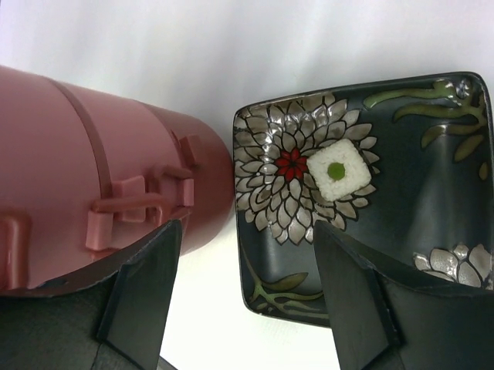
**Question:** Would the small white square at (342, 154) sit on the left once the photo is rotated through 180 degrees?
**Answer:** yes

**Question:** Which side of the image centre has room free of the small white square at (342, 154), left or right?
**Answer:** left

